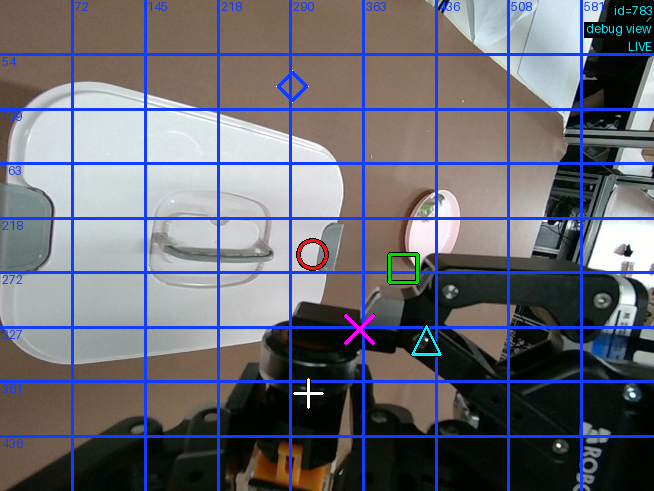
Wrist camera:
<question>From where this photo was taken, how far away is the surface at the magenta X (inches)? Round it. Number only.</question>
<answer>6</answer>
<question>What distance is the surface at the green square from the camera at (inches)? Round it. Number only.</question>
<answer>33</answer>
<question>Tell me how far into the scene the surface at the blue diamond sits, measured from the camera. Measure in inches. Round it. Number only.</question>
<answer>22</answer>
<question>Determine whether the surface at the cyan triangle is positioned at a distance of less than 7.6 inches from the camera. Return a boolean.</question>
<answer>True</answer>
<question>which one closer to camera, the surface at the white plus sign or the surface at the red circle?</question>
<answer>surface at the white plus sign</answer>
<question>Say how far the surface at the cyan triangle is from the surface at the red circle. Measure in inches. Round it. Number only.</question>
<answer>13</answer>
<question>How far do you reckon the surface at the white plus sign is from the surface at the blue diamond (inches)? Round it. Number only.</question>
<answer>21</answer>
